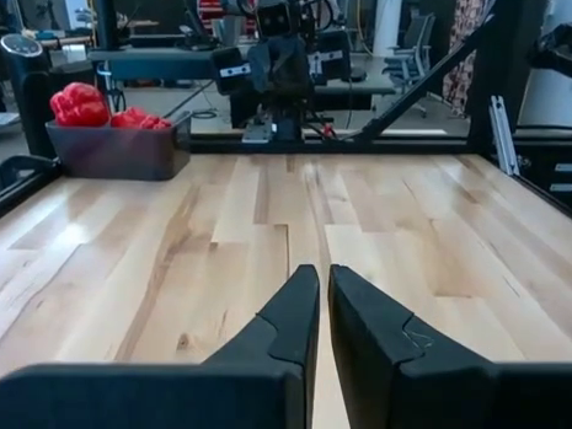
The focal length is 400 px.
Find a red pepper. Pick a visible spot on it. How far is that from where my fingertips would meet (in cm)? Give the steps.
Where the fingertips would meet: pixel (324, 281), depth ≈ 11.0 cm
Red pepper: pixel (78, 103), depth ≈ 57.5 cm
Ahead = object depth - fingertip depth = 57.5 - 11.0 = 46.5 cm
Right of the fingertips ≈ -31.4 cm
Down from the fingertips ≈ -17.7 cm
Total distance = √(ahead² + right² + down²) = √(46.5² + (-31.4)² + (-17.7)²) = 58.8 cm
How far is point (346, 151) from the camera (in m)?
0.733
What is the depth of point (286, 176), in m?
0.627
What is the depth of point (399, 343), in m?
0.063
